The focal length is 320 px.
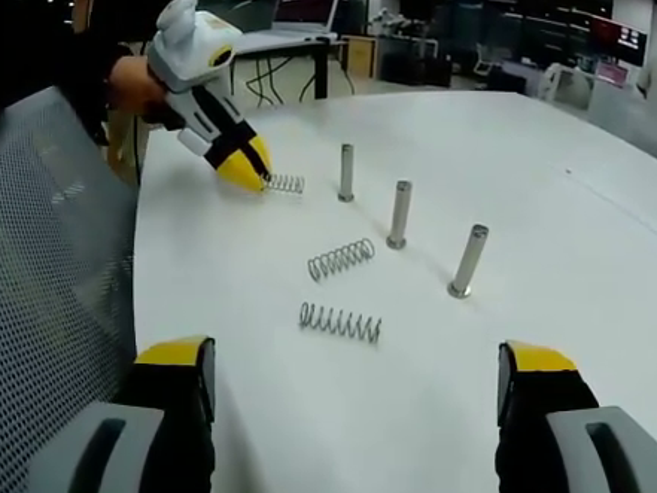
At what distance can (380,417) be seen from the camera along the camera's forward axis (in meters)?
0.152

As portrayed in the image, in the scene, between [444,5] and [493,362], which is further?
[444,5]

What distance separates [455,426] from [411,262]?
13.7cm

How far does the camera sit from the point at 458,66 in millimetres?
4152

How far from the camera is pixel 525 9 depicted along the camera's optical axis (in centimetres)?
308.4

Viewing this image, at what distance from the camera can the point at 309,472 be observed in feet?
0.421

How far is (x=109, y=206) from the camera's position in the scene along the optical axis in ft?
0.912

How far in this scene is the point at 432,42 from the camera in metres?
3.936

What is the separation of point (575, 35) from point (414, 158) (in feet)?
16.175

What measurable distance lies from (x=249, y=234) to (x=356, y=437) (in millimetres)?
193

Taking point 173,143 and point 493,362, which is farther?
point 173,143

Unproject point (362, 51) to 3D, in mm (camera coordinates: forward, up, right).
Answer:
(4199, 3009, 498)

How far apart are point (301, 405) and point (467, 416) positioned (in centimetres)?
9.2

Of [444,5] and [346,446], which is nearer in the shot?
[346,446]

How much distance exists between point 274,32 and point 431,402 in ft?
2.591

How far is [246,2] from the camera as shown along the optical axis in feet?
13.226

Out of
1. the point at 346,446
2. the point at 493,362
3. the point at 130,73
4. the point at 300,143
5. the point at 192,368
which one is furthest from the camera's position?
the point at 300,143

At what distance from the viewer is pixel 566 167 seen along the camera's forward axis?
411 mm

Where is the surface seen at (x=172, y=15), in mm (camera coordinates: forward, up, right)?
(185, 184, -135)

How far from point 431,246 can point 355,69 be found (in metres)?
5.012

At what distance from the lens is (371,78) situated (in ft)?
14.631

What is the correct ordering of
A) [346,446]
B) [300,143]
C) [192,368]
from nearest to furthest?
1. [192,368]
2. [346,446]
3. [300,143]

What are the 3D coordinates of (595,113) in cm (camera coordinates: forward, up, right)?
(83.1, 49.2, 105.4)
